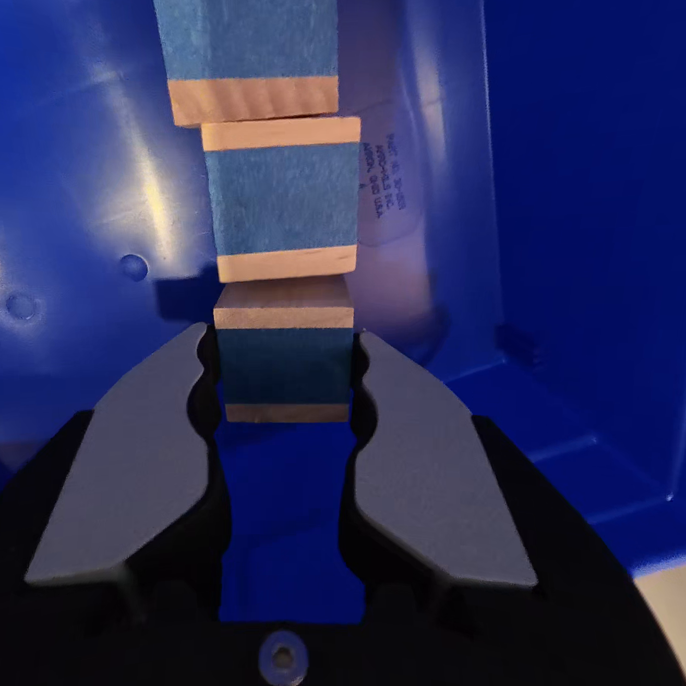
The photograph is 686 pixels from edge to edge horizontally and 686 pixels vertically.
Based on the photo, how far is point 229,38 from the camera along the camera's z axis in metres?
0.091

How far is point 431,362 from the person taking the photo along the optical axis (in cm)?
18.9

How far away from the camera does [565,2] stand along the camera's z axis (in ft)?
0.375

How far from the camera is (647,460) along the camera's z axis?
139 mm

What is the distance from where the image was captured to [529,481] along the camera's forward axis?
0.081m

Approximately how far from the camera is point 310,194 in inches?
4.27

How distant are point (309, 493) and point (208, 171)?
118mm

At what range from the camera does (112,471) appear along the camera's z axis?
7.0 cm

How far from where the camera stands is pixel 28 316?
5.50 inches

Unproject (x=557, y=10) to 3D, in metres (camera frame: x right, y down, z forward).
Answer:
(0.051, -0.081, 0.117)

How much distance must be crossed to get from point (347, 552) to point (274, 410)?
6.1 cm

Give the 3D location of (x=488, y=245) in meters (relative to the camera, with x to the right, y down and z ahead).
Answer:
(0.053, -0.036, 0.171)

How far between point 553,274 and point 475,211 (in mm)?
36

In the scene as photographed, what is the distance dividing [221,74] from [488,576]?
0.358ft

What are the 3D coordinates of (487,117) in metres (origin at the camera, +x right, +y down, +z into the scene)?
(0.046, -0.074, 0.152)

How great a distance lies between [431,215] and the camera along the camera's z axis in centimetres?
16.1
